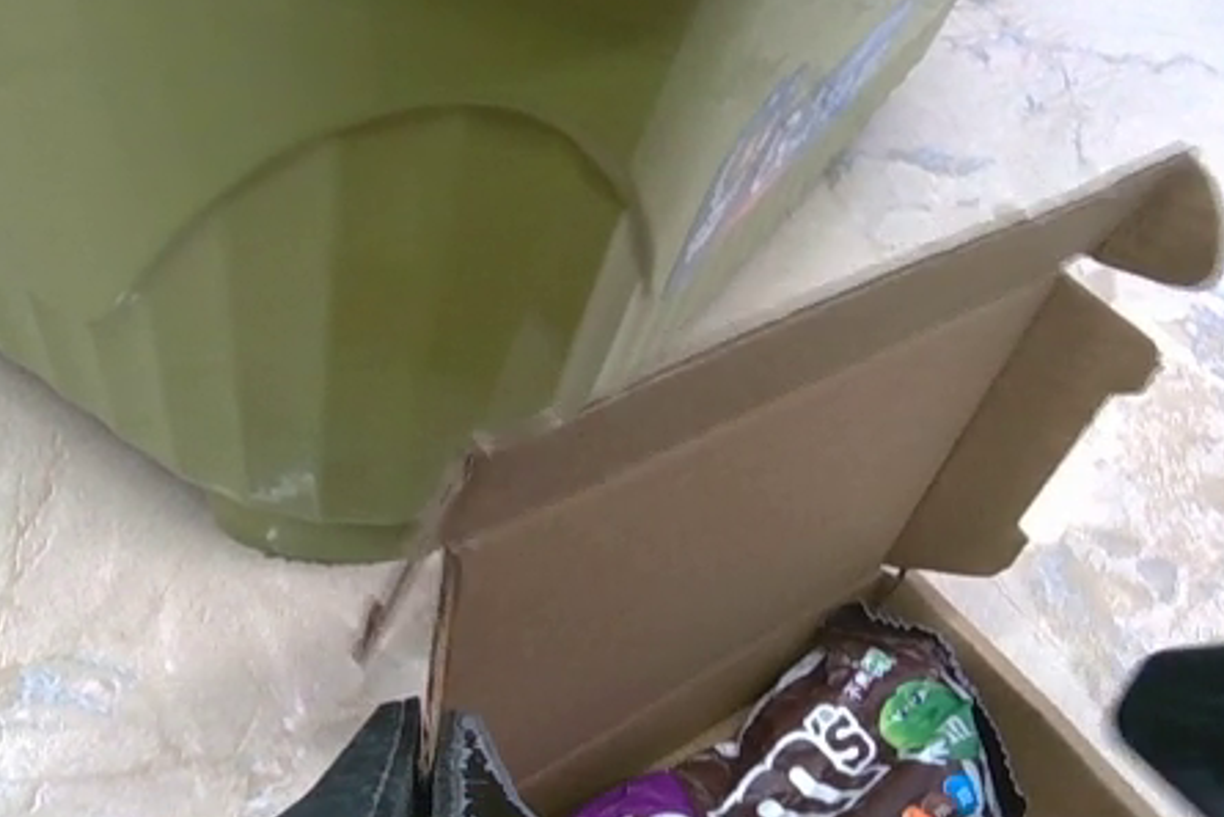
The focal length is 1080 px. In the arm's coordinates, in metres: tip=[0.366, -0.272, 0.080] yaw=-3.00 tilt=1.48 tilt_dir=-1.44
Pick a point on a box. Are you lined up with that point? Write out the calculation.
Box: at (647, 557)
Spot straight below the gripper: (431, 735)
Error right in the picture: about 0.028 m
Error up in the picture: about 0.022 m
Picture right, in the arm's axes = (cos(yaw), sin(yaw)) = (cos(-3.00), sin(-3.00)) = (-0.990, -0.141)
Picture up, in the arm's axes = (-sin(yaw), cos(yaw)) = (0.141, -0.990)
Move = error right * picture right + error up * picture up = 0.028 * (-0.990, -0.141) + 0.022 * (0.141, -0.990) = (-0.025, -0.026) m
Goal = tip + move = (0.366, -0.272) + (-0.025, -0.026) = (0.341, -0.298) m
Length of the move = sqrt((-0.025)^2 + (-0.026)^2) = 0.036 m
Lined up (within 0.02 m)? 0.036 >= 0.02, so no
